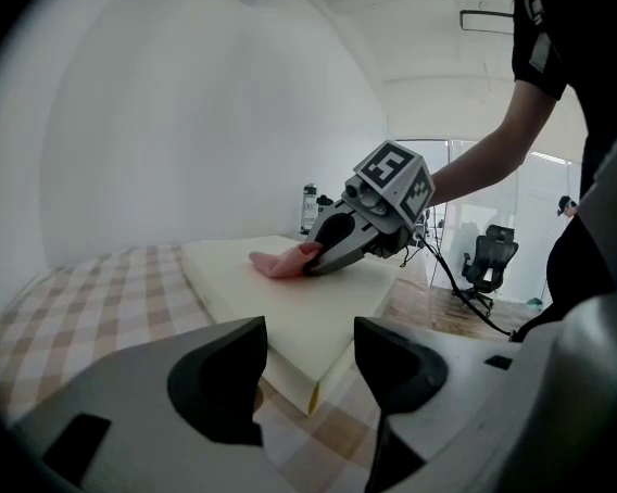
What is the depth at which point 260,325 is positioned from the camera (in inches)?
3.39

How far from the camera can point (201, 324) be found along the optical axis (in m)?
0.18

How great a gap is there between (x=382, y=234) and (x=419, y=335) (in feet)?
0.44

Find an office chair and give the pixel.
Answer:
(486, 267)

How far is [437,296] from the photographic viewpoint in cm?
194.0

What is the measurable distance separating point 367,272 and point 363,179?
0.11m

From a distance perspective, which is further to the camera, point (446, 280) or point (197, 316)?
point (446, 280)

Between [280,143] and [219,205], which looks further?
[280,143]

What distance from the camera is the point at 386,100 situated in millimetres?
1790

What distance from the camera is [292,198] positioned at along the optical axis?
856 millimetres

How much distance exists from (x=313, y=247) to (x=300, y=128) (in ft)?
2.76

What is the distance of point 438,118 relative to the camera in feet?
5.72

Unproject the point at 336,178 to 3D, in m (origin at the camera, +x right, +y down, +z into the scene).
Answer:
(0.201, -0.494, 1.121)

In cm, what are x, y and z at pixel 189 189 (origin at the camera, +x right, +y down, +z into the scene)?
(-40.6, -18.8, 46.9)

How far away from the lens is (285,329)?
11.0cm

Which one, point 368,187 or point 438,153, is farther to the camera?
point 438,153

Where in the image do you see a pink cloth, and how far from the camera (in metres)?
(279, 263), 0.192 metres

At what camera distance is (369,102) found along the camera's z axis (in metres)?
1.28

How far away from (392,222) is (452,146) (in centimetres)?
342.1
